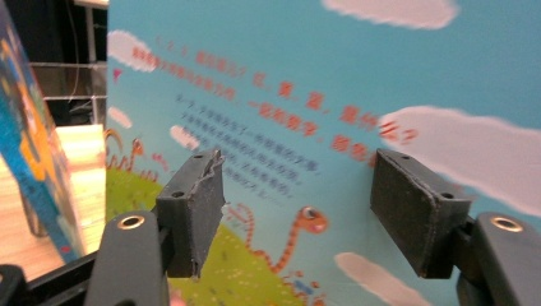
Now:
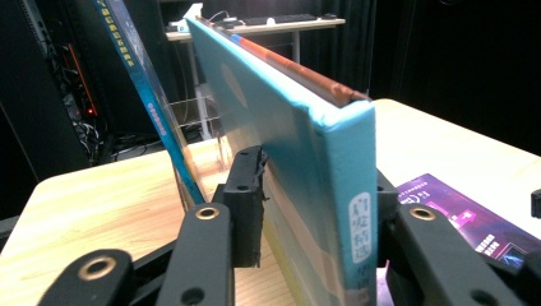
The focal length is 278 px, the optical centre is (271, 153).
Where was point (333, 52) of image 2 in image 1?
hidden
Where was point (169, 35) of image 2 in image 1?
out of view
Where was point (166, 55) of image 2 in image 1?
[53, 14]
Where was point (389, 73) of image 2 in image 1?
hidden
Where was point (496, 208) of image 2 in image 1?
hidden
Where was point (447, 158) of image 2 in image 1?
hidden
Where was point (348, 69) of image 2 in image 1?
hidden
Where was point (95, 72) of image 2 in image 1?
out of view
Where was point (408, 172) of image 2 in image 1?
hidden
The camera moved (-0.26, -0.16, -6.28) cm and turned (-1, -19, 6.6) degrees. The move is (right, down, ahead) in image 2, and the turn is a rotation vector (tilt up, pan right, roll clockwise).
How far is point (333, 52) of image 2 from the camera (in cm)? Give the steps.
Same point in image 1: hidden, so can't triangulate
Depth ≈ 245.6 cm
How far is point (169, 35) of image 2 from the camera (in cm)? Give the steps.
Same point in image 1: out of view, so can't triangulate
Depth ≈ 139.3 cm
